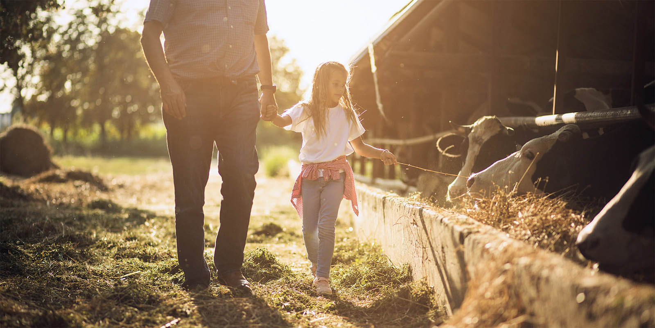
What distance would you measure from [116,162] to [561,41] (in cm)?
2112

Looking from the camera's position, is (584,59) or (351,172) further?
(584,59)

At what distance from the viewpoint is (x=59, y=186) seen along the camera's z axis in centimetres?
950

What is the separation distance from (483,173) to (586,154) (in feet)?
2.12

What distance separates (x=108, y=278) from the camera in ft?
10.8

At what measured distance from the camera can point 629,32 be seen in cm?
639

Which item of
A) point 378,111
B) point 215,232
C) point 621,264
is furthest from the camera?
point 378,111

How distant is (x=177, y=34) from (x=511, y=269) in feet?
7.28

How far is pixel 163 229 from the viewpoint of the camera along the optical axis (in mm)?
5504

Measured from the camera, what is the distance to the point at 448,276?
2.69 meters

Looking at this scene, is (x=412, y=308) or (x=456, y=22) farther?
(x=456, y=22)

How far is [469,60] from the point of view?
19.1ft

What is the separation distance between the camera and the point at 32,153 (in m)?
12.4

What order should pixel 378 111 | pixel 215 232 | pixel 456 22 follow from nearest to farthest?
1. pixel 215 232
2. pixel 456 22
3. pixel 378 111

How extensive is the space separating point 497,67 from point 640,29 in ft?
6.66

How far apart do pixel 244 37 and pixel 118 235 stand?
2.57m

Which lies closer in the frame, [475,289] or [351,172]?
[475,289]

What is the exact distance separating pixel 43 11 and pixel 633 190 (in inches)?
288

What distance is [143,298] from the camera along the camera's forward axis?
2734 millimetres

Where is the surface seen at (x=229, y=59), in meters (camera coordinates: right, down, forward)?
(-0.58, -0.61, 3.11)

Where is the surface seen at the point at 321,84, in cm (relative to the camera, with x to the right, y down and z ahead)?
(-4, -54, 359)

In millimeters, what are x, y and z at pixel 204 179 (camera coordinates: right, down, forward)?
(-754, 94, 3223)

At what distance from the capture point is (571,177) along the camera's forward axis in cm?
333
